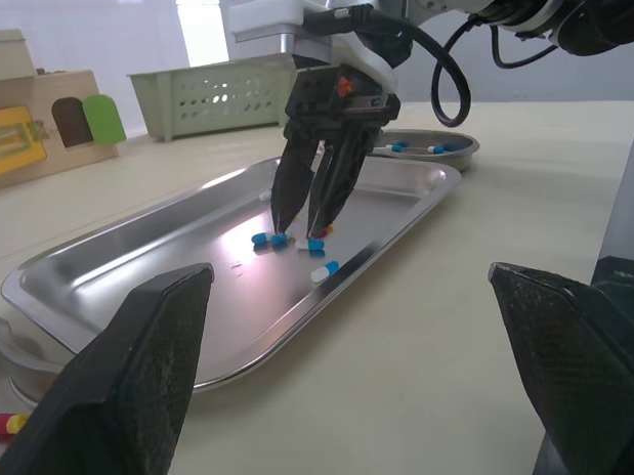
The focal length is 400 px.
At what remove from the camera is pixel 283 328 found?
0.576 feet

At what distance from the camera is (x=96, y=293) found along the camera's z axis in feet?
0.86

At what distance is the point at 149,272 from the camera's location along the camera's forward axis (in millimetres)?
282

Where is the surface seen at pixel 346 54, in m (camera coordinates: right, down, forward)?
(0.017, -0.102, 0.223)

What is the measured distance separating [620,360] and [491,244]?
0.21 metres

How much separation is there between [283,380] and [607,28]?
0.33 m

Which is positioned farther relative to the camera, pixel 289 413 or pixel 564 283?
pixel 289 413

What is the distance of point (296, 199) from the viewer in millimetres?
267

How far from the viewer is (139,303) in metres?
0.07

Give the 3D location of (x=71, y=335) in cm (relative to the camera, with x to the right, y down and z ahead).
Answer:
(-11.2, 4.4, 18.2)

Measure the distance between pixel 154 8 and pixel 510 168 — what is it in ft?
3.17

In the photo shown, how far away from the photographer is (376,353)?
18.5 cm

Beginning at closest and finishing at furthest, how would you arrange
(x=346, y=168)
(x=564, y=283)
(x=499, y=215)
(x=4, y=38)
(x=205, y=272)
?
(x=564, y=283) < (x=205, y=272) < (x=346, y=168) < (x=499, y=215) < (x=4, y=38)

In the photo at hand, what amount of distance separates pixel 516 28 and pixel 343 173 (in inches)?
7.96

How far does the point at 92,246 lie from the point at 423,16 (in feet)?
0.95

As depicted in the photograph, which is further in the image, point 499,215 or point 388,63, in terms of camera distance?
point 499,215

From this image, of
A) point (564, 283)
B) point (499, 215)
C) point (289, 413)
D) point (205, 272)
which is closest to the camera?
point (564, 283)

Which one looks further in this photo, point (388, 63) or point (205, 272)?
point (388, 63)

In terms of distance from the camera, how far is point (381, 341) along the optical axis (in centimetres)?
19.3

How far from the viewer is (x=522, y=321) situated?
0.09 metres

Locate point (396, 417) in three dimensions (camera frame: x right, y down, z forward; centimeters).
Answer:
(3.1, 6.9, 15.4)

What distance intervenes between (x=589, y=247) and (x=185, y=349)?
0.26 metres

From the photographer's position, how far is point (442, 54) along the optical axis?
0.23 m
